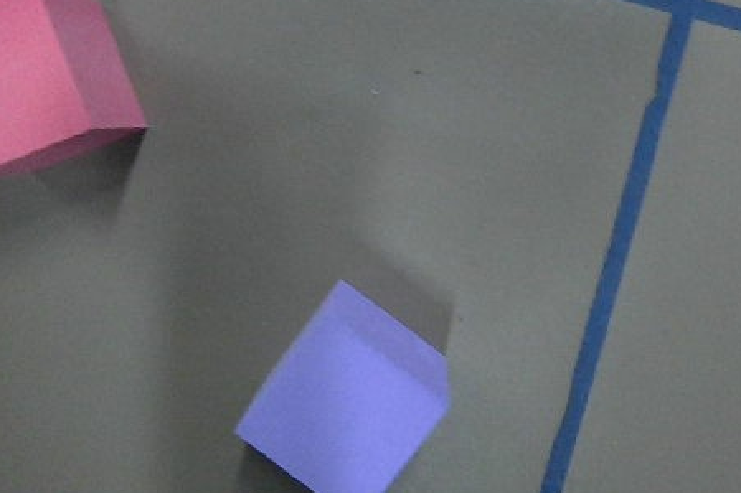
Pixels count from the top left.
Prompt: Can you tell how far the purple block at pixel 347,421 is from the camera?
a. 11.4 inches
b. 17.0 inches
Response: a

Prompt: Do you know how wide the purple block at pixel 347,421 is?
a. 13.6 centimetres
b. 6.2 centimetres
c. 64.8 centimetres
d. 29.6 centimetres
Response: b

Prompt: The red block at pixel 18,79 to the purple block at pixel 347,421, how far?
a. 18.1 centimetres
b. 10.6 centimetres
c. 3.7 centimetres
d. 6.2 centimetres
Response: a

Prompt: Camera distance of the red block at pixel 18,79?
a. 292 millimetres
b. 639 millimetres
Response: a

